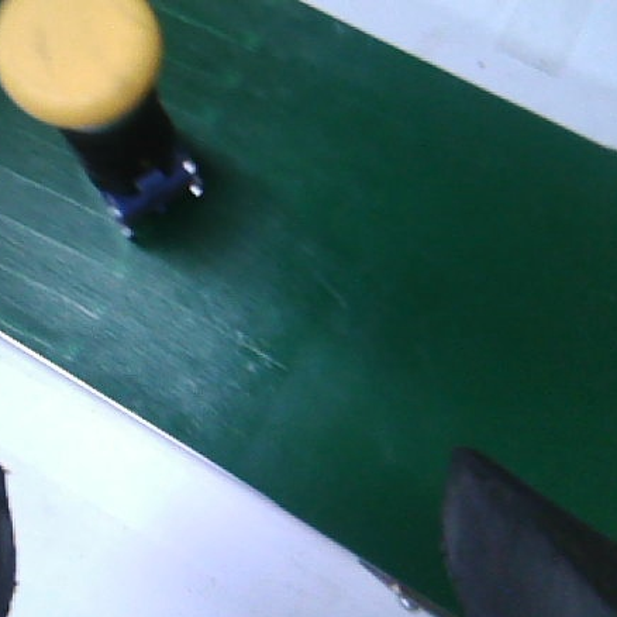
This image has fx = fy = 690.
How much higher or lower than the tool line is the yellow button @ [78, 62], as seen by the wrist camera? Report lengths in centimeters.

up by 7.0cm

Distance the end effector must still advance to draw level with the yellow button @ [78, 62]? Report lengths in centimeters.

6.2cm

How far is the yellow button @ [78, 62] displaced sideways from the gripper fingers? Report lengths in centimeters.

left by 3.4cm

